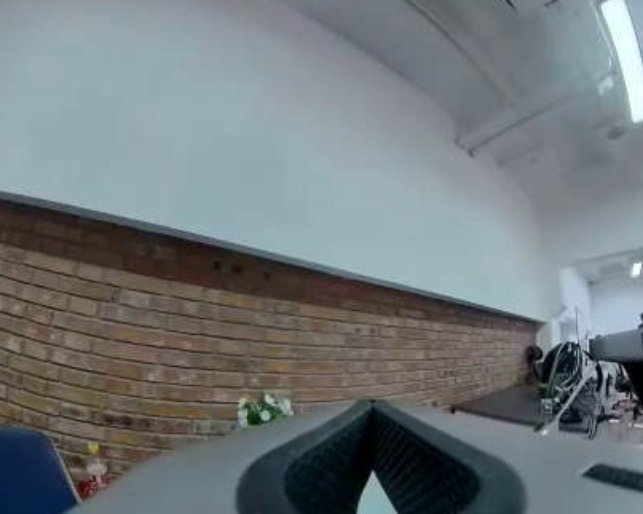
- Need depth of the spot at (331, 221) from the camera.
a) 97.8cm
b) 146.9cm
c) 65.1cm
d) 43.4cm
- a
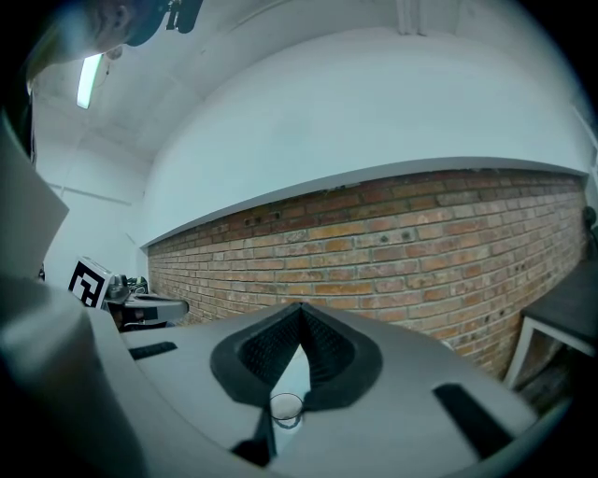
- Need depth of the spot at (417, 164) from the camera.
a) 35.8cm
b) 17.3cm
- a
